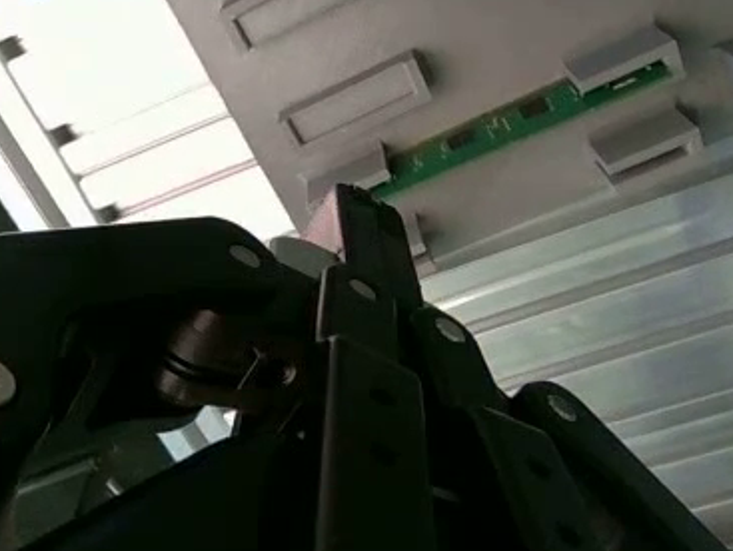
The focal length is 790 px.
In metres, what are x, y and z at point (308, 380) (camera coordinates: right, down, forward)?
(-0.007, 0.013, 0.099)

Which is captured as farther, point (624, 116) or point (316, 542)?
point (624, 116)

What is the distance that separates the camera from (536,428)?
0.11m

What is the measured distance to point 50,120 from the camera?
1.034ft

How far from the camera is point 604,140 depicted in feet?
1.06

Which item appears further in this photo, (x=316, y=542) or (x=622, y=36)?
(x=622, y=36)

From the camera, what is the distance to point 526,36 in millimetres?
303

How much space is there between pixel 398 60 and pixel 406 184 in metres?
0.05

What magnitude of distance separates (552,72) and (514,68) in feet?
0.05

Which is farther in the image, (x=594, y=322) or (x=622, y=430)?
(x=622, y=430)

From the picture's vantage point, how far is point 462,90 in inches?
12.27

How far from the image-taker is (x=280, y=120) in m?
0.31

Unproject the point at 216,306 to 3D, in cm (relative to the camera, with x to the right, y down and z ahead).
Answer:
(-2.0, 0.4, 10.6)

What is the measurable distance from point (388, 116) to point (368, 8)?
40 millimetres

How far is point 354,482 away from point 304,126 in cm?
24.5

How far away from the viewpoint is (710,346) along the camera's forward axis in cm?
38.9

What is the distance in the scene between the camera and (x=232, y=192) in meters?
0.34
